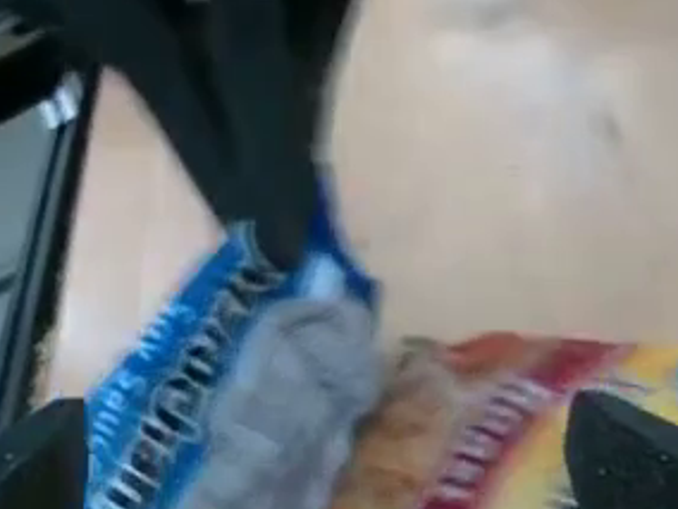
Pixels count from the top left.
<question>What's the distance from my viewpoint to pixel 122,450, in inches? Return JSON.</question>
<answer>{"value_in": 5.8}</answer>
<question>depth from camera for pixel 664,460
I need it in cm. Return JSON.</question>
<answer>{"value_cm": 8.6}</answer>
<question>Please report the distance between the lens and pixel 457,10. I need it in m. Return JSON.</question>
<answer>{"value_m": 0.346}</answer>
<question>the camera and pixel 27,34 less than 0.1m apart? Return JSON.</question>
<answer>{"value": false}</answer>
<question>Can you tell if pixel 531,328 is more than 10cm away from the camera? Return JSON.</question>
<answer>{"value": true}</answer>
